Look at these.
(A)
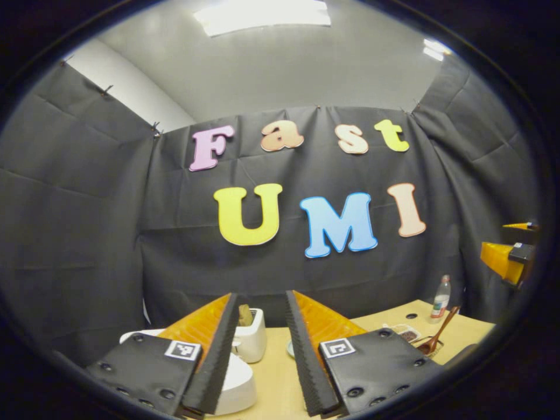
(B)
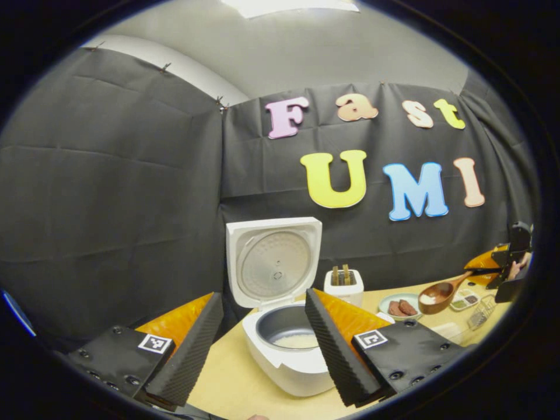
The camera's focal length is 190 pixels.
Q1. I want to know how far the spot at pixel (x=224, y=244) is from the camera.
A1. roughly 1122 mm

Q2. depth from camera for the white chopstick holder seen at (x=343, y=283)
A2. roughly 590 mm

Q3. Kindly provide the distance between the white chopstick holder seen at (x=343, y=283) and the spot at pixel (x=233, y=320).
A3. roughly 923 mm

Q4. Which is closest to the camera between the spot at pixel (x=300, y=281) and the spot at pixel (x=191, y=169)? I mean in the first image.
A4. the spot at pixel (x=300, y=281)

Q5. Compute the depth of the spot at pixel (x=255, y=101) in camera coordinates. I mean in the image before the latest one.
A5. roughly 2382 mm

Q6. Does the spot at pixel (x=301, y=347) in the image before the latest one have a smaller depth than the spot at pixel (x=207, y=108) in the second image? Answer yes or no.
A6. yes

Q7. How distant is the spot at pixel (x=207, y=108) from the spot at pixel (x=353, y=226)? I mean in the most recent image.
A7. roughly 1289 mm

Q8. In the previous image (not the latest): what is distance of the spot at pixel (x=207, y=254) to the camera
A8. roughly 839 mm

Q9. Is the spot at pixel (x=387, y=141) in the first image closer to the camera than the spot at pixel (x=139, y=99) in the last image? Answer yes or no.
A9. no

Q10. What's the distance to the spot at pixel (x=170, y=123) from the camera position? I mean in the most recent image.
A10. roughly 783 mm

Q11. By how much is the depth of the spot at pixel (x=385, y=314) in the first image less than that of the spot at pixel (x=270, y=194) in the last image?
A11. 430 mm

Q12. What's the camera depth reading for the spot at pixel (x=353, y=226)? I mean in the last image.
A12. roughly 860 mm

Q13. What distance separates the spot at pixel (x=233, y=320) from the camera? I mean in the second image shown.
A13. roughly 1065 mm

